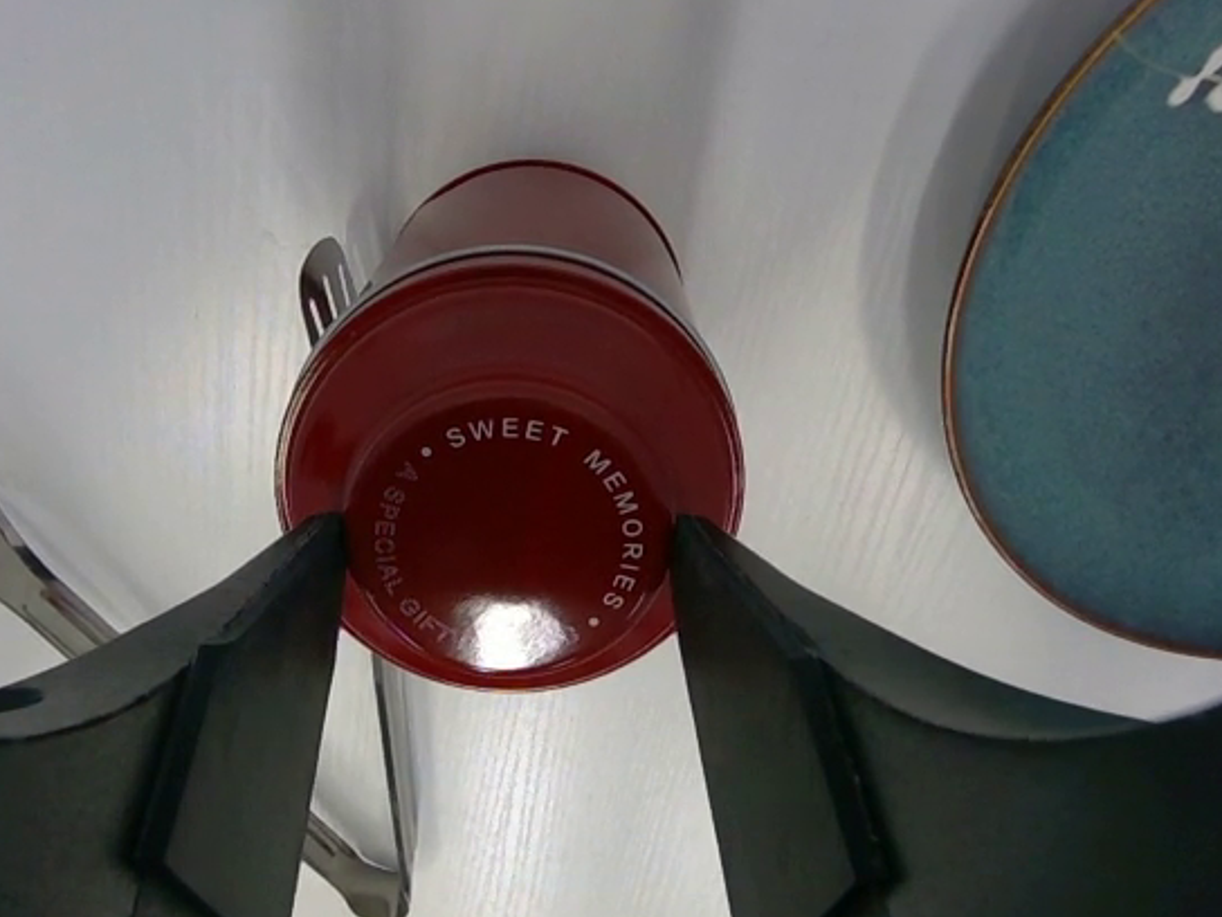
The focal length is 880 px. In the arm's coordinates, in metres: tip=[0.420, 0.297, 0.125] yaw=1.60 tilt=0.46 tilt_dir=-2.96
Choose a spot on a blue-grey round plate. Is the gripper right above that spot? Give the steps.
Blue-grey round plate: at (1083, 374)
Spot straight below the gripper: (506, 530)
Gap right in the picture: about 0.148 m
Gap up in the picture: about -0.008 m (as if seen from straight overhead; perspective puts the point's pixel above the landing spot)
Picture right, in the arm's axes = (cos(yaw), sin(yaw)) = (cos(1.60), sin(1.60)) = (-0.029, 1.000)
Picture up, in the arm's axes = (-sin(yaw), cos(yaw)) = (-1.000, -0.029)
Move = gap right * picture right + gap up * picture up = 0.148 * (-0.029, 1.000) + (-0.008) * (-1.000, -0.029) = (0.004, 0.148) m
Goal = tip + move = (0.420, 0.297) + (0.004, 0.148) = (0.424, 0.445) m
Distance to move = sqrt(0.004^2 + 0.148^2) = 0.148 m
Lined up (within 0.02 m)? 0.148 >= 0.02, so no
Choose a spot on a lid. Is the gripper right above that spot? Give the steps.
Lid: at (511, 419)
Spot straight below the gripper: (506, 530)
Gap right in the picture: about 0.002 m
Gap up in the picture: about 0.023 m
Picture right, in the arm's axes = (cos(yaw), sin(yaw)) = (cos(1.60), sin(1.60)) = (-0.029, 1.000)
Picture up, in the arm's axes = (-sin(yaw), cos(yaw)) = (-1.000, -0.029)
Move = gap right * picture right + gap up * picture up = 0.002 * (-0.029, 1.000) + 0.023 * (-1.000, -0.029) = (-0.023, 0.001) m
Goal = tip + move = (0.420, 0.297) + (-0.023, 0.001) = (0.397, 0.298) m
Distance to move = sqrt((-0.023)^2 + 0.001^2) = 0.023 m
Lined up (within 0.02 m)? 0.023 >= 0.02, so no
